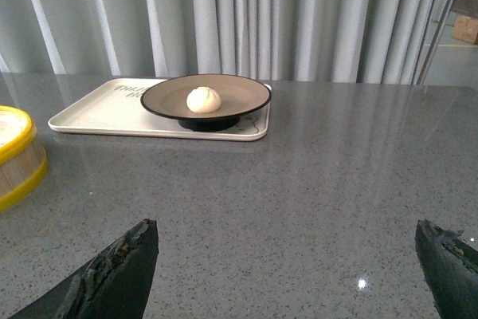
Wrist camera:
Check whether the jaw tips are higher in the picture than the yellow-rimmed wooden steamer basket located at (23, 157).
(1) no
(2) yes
1
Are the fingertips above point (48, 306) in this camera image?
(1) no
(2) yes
2
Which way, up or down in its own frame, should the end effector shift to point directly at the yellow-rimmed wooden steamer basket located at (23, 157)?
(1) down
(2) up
1
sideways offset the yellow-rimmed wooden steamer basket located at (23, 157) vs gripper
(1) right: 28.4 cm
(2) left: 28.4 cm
2
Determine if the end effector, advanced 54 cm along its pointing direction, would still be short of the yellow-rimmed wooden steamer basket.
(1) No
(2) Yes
1
